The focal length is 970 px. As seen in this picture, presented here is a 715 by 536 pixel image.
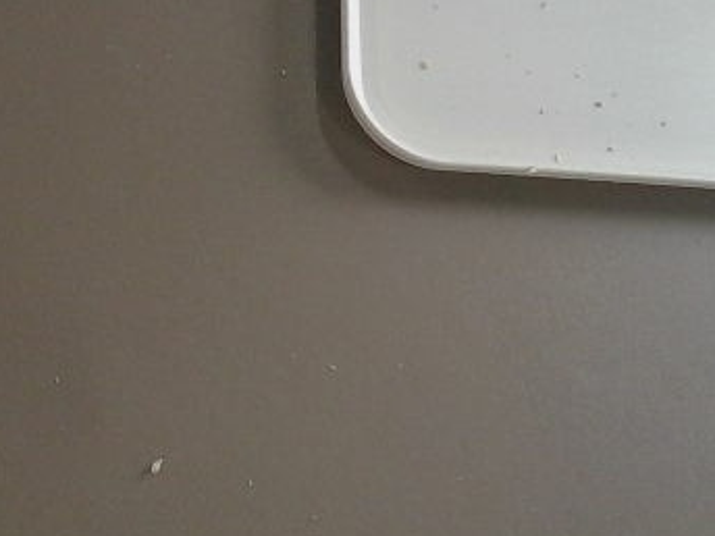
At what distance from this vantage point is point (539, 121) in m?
0.354

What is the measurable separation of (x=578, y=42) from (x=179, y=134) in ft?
0.524

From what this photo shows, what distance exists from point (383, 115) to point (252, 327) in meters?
0.088

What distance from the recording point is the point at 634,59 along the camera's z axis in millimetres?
374

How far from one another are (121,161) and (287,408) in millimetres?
94

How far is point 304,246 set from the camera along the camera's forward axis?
31.9 cm

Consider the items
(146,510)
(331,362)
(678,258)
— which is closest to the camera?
(146,510)

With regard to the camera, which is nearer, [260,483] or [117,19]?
[260,483]

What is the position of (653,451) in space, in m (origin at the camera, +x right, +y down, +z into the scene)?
(0.102, 0.063, 0.336)

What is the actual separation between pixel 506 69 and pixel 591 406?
0.126 meters

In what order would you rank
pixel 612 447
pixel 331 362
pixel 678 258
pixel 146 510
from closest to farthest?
pixel 146 510 → pixel 331 362 → pixel 612 447 → pixel 678 258

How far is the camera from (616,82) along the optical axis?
368 mm

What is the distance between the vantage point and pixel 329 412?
0.308 metres

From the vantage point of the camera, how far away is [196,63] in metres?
0.323

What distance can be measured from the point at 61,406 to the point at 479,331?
0.442 ft

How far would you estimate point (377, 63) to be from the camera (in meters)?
0.340

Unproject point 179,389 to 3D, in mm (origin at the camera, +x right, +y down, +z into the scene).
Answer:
(-53, 36, 297)

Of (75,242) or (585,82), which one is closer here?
(75,242)

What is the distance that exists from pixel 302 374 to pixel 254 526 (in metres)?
0.047

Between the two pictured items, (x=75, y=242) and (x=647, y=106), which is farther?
(x=647, y=106)

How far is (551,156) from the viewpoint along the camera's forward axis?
35.2 cm

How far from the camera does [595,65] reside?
1.207 feet

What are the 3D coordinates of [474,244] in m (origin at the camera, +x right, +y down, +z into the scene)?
(0.041, -0.008, 0.336)
